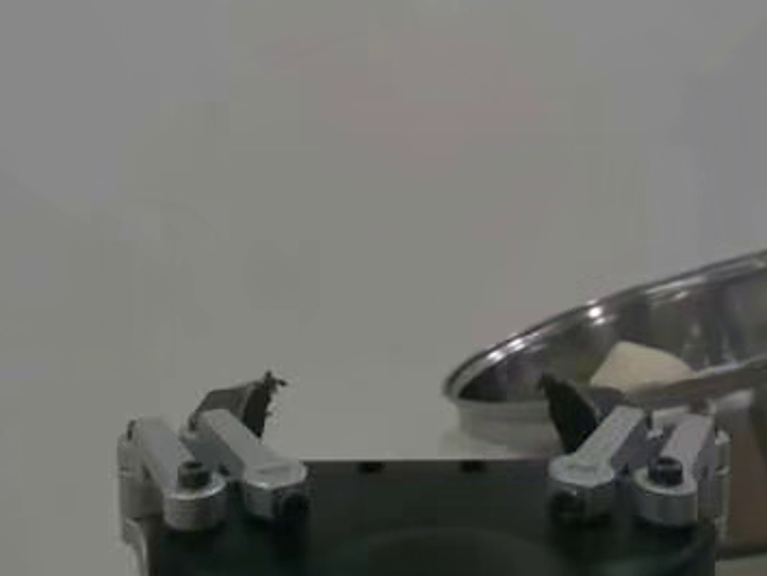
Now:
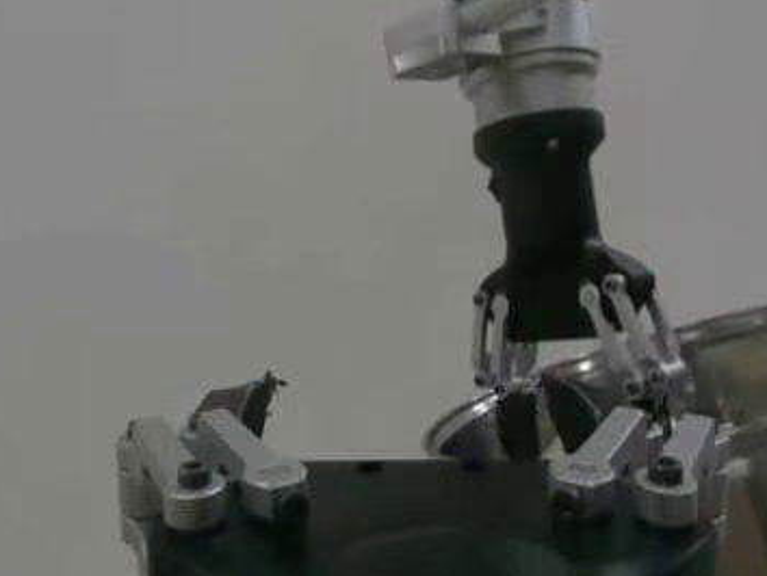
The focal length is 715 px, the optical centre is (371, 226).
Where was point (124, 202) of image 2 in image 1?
[137, 167]
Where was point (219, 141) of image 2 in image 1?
[228, 103]
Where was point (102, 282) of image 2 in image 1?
[120, 246]
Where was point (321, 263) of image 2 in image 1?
[332, 220]
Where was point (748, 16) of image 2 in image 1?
out of view
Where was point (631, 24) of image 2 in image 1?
out of view
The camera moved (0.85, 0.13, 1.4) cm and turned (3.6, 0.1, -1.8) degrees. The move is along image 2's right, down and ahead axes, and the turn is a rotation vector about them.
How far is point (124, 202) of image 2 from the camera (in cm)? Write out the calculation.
In image 1: (137, 167)
Lens distortion: small
Corrected for the turn = (137, 167) rotated by (-3.6, -0.1, 1.8) degrees = (138, 205)
Disparity in x = 138 - 124 = 14 px
Pixels from centre = 138 - 371 = -233 px
Depth = (focal length * move right - pixels from centre * move ahead) / disparity = (715 * 0.85 - (-233) * 1.4) / 14 = (607.75 - (-326.2)) / 14 = 933.95 / 14 = 66.7 cm
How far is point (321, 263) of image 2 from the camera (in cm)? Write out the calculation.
In image 1: (332, 220)
Lens distortion: small
Corrected for the turn = (332, 220) rotated by (-3.6, -0.1, 1.8) degrees = (330, 264)
Disparity in x = 330 - 321 = 9 px, too small to triangulate
Depth by eye: about 70.1 cm
